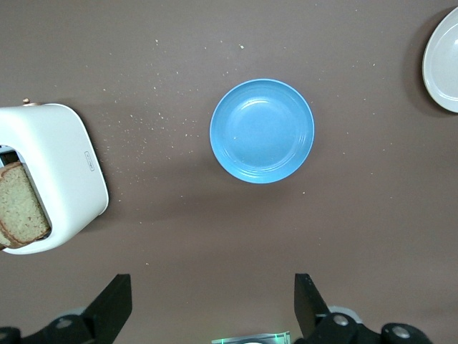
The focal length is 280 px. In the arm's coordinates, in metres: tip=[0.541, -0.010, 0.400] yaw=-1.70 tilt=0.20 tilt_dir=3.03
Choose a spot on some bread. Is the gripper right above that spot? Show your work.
Bread: at (24, 223)
Where the gripper would land: (224, 148)
Gap right in the picture ≈ -0.275 m
Gap up in the picture ≈ -0.060 m
Picture right, in the arm's axes = (cos(yaw), sin(yaw)) = (cos(-1.70), sin(-1.70)) = (-0.129, -0.992)
Picture up, in the arm's axes = (-sin(yaw), cos(yaw)) = (0.992, -0.129)
Move = gap right × picture right + gap up × picture up = -0.275 × (-0.129, -0.992) + (-0.060) × (0.992, -0.129) = (-0.024, 0.281) m
New position = tip + move = (0.541, -0.010) + (-0.024, 0.281) = (0.517, 0.271) m
Distance to move = √((-0.024)² + 0.281²) = 0.282 m
Lined up (within 0.02 m)? 0.282 ≥ 0.02, so no
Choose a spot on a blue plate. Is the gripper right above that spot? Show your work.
Blue plate: at (261, 125)
Where the gripper would land: (224, 148)
Gap right in the picture ≈ 0.073 m
Gap up in the picture ≈ 0.041 m
Picture right, in the arm's axes = (cos(yaw), sin(yaw)) = (cos(-1.70), sin(-1.70)) = (-0.129, -0.992)
Picture up, in the arm's axes = (-sin(yaw), cos(yaw)) = (0.992, -0.129)
Move = gap right × picture right + gap up × picture up = 0.073 × (-0.129, -0.992) + 0.041 × (0.992, -0.129) = (0.031, -0.078) m
New position = tip + move = (0.541, -0.010) + (0.031, -0.078) = (0.572, -0.088) m
Distance to move = √(0.031² + (-0.078)²) = 0.084 m
Lined up (within 0.02 m)? 0.084 ≥ 0.02, so no
